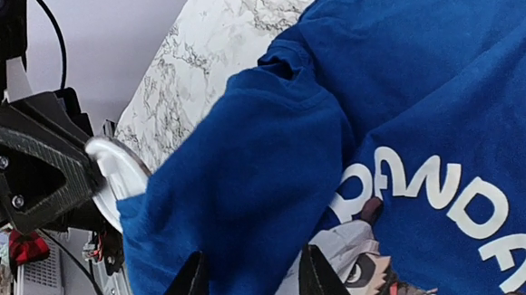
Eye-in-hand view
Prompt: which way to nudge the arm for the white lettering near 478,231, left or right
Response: Going by the photo, right.

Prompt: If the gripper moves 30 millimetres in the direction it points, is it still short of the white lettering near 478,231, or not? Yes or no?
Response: no

